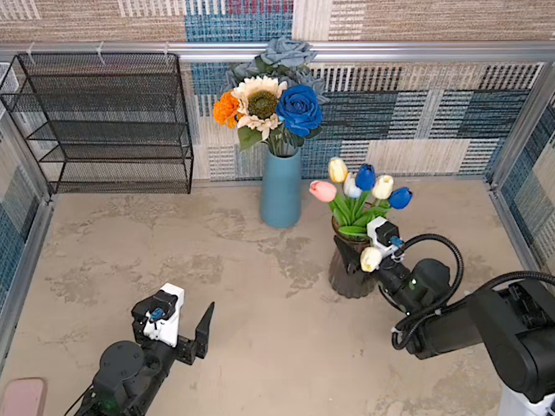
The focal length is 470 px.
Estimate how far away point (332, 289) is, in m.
1.02
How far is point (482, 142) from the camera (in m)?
1.21
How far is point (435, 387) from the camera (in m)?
0.90
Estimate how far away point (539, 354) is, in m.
0.52
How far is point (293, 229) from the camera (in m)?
1.15
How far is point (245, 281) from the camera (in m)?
1.04
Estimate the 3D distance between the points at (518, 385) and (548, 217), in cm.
69.3
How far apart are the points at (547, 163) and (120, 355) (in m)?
1.02
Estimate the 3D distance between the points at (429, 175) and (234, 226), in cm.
56.4
